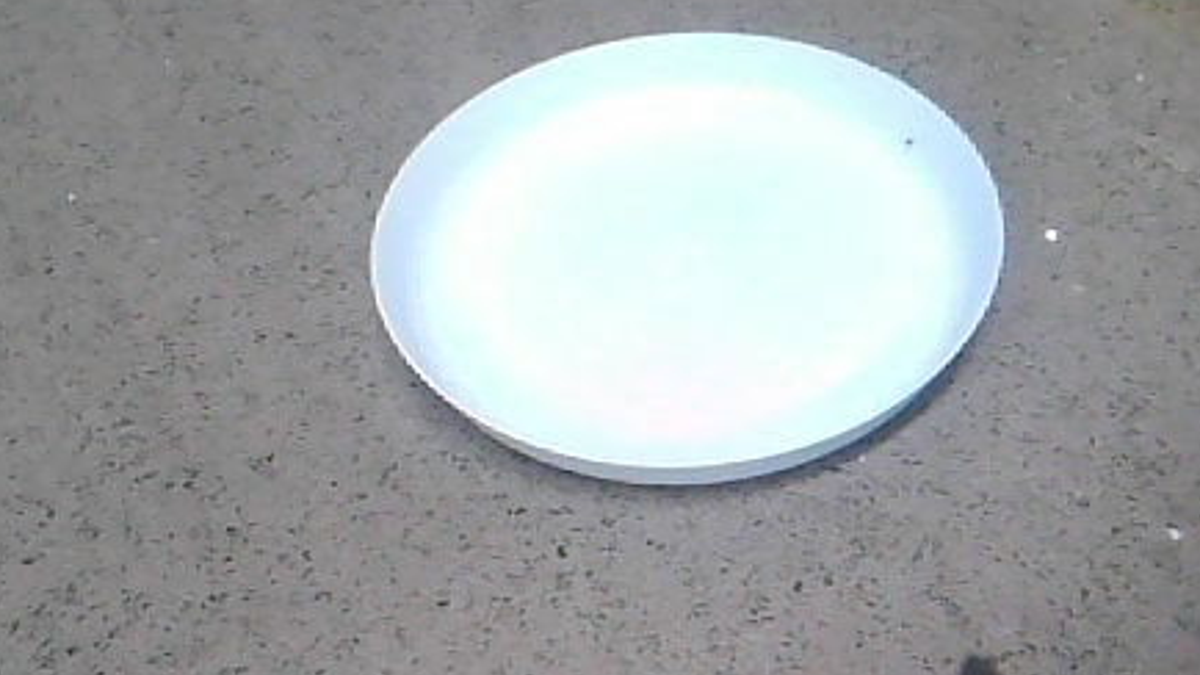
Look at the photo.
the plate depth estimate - 41.4 centimeters
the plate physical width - 18.3 centimeters
